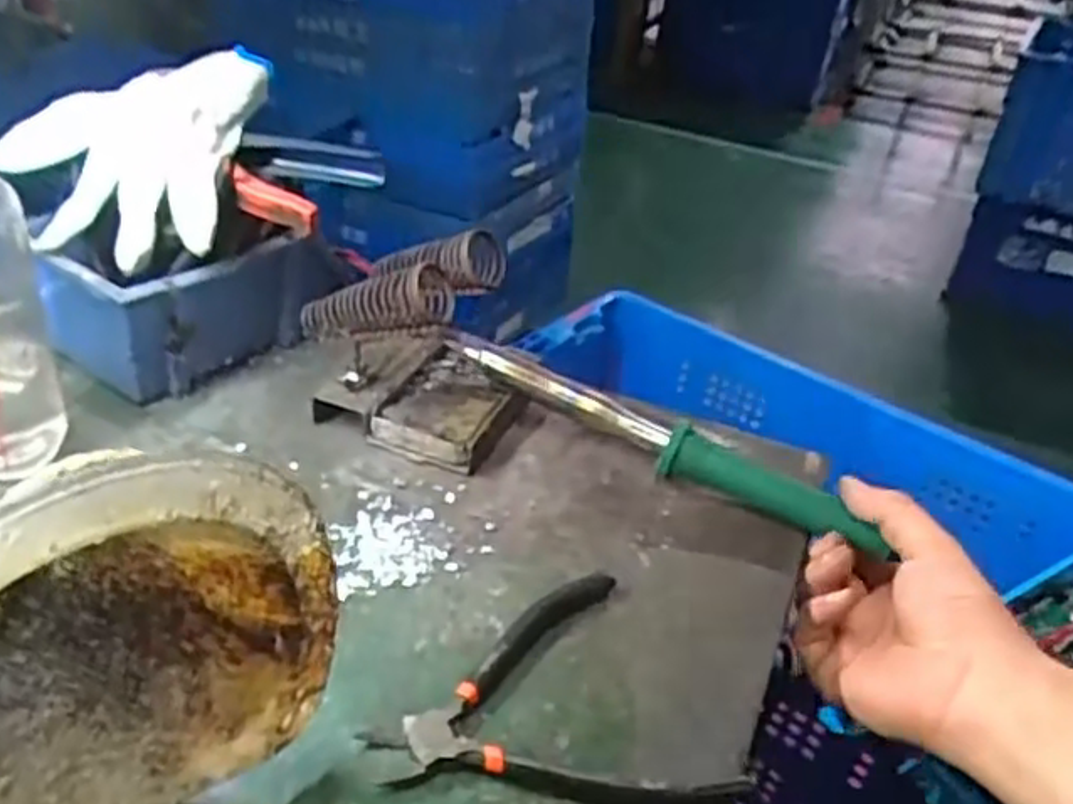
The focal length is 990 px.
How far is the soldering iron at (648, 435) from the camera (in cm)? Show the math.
Edge pixels: (443, 338), (893, 554)
Real size parallel to the image plane ≈ 28.0 cm
Size in pixels = sqrt((893 - 443)^2 + (554 - 338)^2) = 499 px
Depth = focal length * real size / size in pixels = 990 * 28.0 / 499 = 55.6 cm
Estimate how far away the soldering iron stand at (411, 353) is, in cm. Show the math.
Edge pixels: (460, 232), (460, 474)
Real size parallel to the image plane ≈ 13.9 cm
Size in pixels = 474 - 232 = 242 px
Depth = focal length * real size / size in pixels = 990 * 13.9 / 242 = 56.9 cm
